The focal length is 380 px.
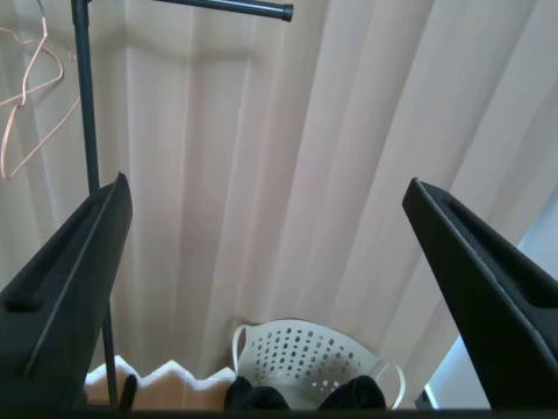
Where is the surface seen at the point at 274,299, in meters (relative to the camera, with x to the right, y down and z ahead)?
(-0.012, 0.266, 1.135)

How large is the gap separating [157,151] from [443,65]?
0.636 meters

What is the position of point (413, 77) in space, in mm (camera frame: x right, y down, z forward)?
(267, -264, 792)

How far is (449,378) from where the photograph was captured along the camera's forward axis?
4.159 feet

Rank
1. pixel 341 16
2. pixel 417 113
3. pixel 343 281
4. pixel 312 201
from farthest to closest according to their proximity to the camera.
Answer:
pixel 343 281 → pixel 312 201 → pixel 417 113 → pixel 341 16

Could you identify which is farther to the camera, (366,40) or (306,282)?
(306,282)

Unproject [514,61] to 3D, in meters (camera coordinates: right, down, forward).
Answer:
(0.459, -0.291, 0.793)

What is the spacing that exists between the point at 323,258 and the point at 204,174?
407mm

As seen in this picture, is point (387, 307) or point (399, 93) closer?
point (399, 93)

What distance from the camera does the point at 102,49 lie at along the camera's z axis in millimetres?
739

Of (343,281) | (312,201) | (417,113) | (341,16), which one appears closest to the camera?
(341,16)

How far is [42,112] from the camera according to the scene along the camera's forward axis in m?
0.767

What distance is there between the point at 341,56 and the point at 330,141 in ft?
0.593

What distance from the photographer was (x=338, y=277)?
3.637 ft

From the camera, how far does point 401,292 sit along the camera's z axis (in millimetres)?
1131

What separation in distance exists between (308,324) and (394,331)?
262 mm

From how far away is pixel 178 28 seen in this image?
2.457ft

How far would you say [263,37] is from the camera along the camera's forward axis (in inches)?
29.25

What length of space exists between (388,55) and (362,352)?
845 millimetres

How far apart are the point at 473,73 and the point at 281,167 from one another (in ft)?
1.404

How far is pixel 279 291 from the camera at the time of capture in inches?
44.09

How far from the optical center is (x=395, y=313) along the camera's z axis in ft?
3.868

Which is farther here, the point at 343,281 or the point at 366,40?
the point at 343,281
